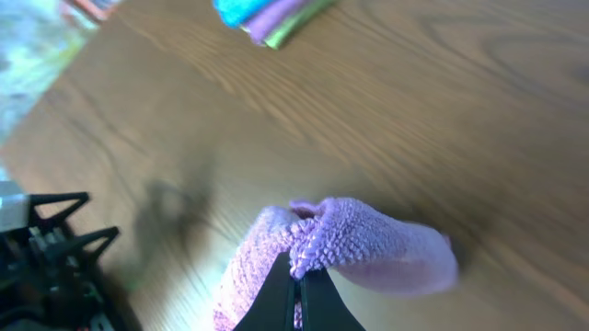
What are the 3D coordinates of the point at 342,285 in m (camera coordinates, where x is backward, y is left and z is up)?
(-0.366, -0.063, -0.149)

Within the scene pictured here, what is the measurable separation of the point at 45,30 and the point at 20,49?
87 millimetres

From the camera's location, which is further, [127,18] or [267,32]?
[127,18]

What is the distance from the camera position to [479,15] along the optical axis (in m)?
0.41

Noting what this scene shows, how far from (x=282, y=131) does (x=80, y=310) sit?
399 millimetres

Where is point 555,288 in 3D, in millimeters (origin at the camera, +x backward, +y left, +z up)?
(-296, -263, -124)

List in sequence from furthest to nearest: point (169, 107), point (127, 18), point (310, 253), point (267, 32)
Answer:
1. point (127, 18)
2. point (169, 107)
3. point (267, 32)
4. point (310, 253)

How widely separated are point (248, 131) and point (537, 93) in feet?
1.28

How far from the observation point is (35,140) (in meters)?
0.70

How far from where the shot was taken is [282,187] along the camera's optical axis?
0.43 meters

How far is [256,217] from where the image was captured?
0.43 meters

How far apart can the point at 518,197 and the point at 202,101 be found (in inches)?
19.35

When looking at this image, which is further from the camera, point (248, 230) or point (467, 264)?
point (248, 230)

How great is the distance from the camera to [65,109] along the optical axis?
69.2 centimetres

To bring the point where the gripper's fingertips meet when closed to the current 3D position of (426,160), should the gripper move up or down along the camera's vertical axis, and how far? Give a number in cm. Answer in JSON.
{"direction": "up", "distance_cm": 4.0}

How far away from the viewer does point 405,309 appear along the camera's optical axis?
1.097 ft

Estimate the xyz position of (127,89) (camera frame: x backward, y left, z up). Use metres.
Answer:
(-0.634, 0.351, 0.160)

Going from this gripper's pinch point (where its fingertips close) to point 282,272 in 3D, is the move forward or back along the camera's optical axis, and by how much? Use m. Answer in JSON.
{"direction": "back", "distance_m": 0.019}

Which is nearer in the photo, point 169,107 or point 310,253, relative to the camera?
point 310,253

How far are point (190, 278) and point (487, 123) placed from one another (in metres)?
0.46

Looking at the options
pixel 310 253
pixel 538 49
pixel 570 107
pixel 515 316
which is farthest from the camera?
pixel 538 49

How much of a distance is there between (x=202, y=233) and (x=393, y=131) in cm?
31.7

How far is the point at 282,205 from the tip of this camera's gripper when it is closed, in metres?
0.33

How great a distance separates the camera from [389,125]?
0.41 metres

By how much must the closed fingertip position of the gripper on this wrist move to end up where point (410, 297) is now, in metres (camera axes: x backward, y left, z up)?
(-0.241, -0.135, -0.116)

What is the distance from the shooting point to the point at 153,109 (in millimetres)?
585

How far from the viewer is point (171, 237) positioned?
474mm
